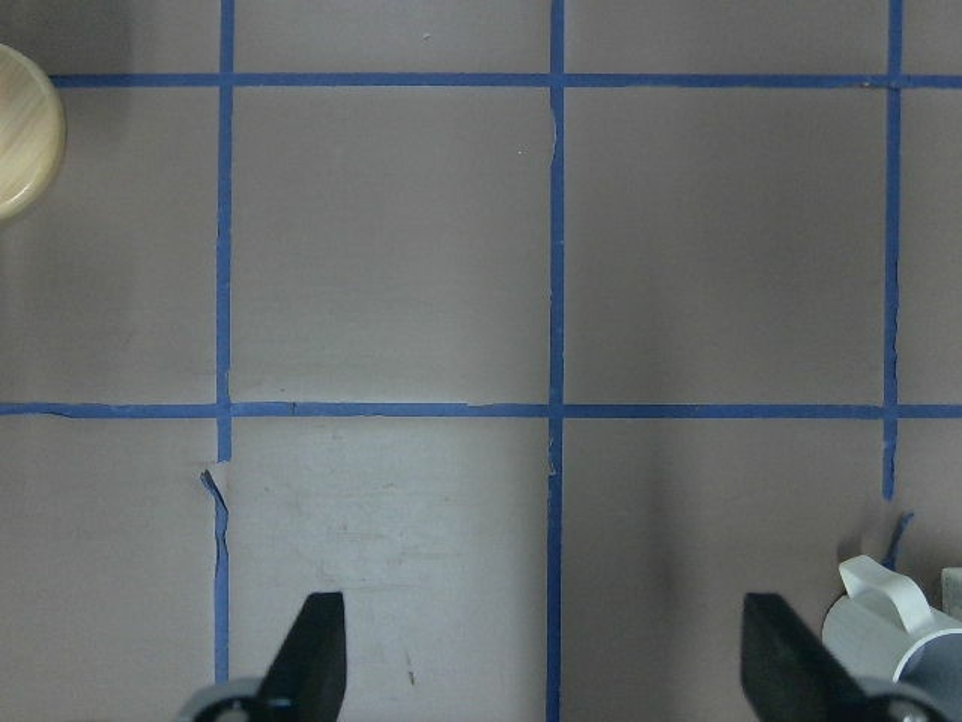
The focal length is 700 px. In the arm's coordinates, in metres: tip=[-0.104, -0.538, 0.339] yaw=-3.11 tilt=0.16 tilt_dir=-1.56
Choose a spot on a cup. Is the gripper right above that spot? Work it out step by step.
Cup: pixel (883, 630)
Where the gripper would land: (505, 465)
Gap right in the image ~ 0.232 m
Gap up in the image ~ -0.101 m
Image right, in the arm's axes = (cos(yaw), sin(yaw)) = (cos(-3.11), sin(-3.11)) = (-1.000, -0.032)
Image up, in the arm's axes = (-sin(yaw), cos(yaw)) = (0.032, -1.000)
Move = gap right * image right + gap up * image up = 0.232 * (-1.000, -0.032) + (-0.101) * (0.032, -1.000) = (-0.235, 0.094) m
New position = tip + move = (-0.104, -0.538) + (-0.235, 0.094) = (-0.339, -0.444) m
Length of the move = sqrt((-0.235)**2 + 0.094**2) = 0.253 m
Lined up (within 0.02 m)? 0.253 >= 0.02, so no
